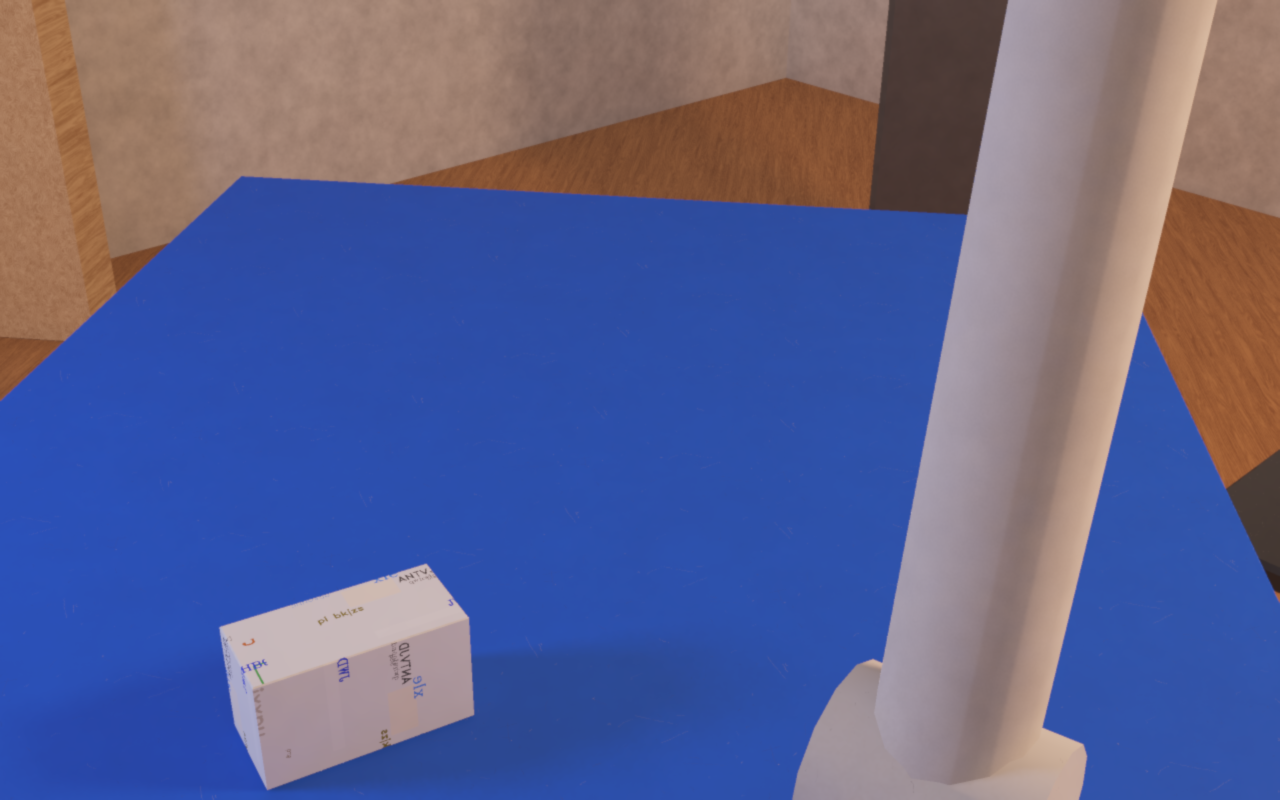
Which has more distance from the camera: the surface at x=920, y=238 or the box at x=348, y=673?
the surface at x=920, y=238
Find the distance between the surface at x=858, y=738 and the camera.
673 mm
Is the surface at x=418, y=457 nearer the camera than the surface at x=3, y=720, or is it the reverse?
the surface at x=3, y=720
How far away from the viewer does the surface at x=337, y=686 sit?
836 mm
